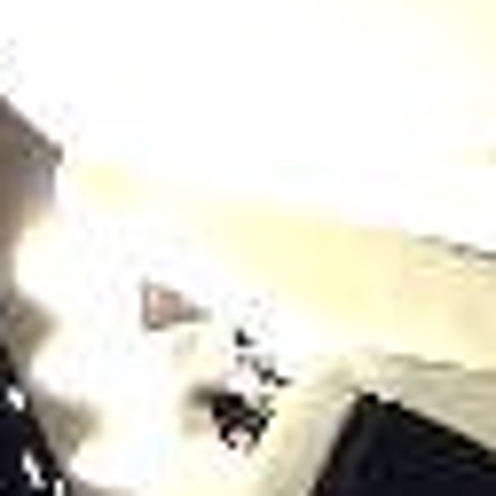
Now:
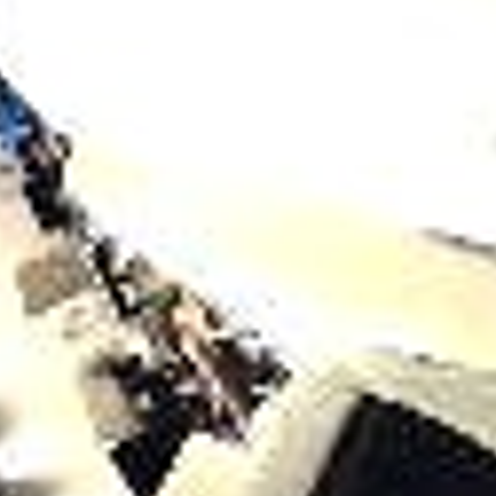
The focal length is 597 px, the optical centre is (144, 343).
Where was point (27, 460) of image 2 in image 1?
[109, 468]
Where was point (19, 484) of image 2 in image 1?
[95, 489]
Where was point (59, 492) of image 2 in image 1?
out of view
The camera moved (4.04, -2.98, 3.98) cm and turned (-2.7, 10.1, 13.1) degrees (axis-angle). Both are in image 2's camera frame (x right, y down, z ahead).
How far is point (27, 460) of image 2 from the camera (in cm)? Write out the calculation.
Match in image 1: (109, 468)
Lens distortion: small
Without the rotation = (109, 468) rotated by (2.7, -10.1, -13.1) degrees = (30, 458)
Parallax in x = 30 - 27 = 3 px, too small to triangulate
Estimated depth ~ 685.0 cm
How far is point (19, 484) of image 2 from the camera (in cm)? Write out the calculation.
Match in image 1: (95, 489)
Lens distortion: small
Without the rotation = (95, 489) rotated by (2.7, -10.1, -13.1) degrees = (21, 482)
Parallax in x = 21 - 19 = 2 px, too small to triangulate
Estimated depth ~ 697.2 cm
